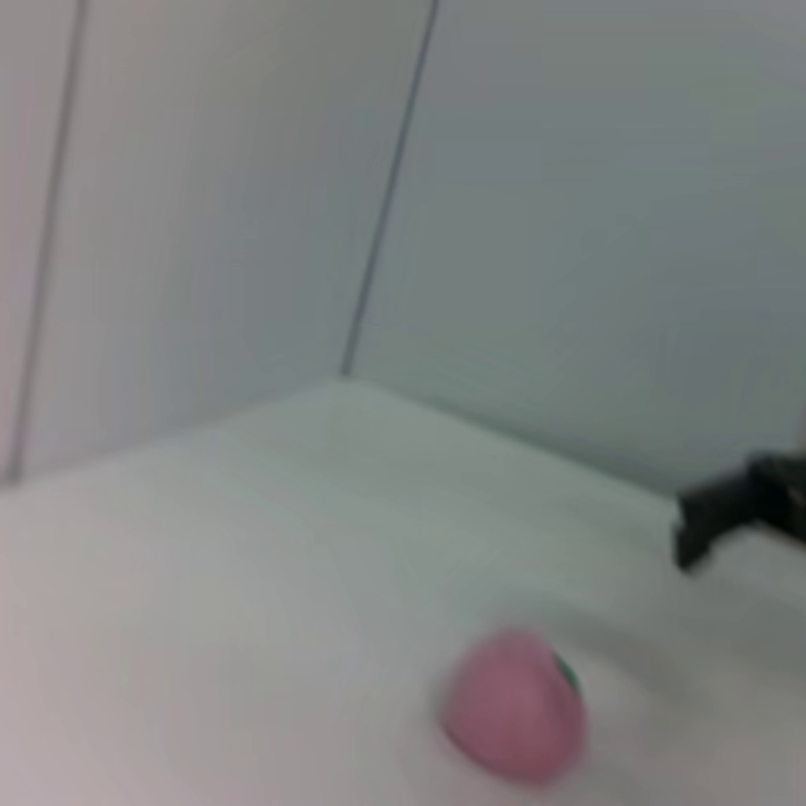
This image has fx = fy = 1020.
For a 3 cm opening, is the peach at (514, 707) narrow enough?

no

